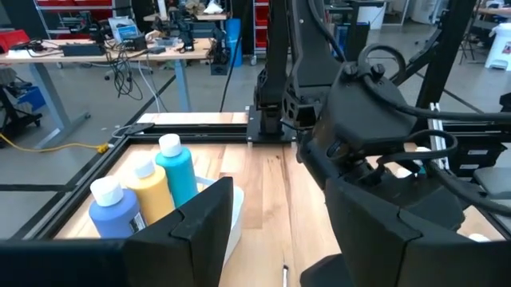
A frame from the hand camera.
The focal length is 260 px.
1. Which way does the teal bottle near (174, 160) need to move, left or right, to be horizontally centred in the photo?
right
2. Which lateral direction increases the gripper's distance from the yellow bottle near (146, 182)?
right
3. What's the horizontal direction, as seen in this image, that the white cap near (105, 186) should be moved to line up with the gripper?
right
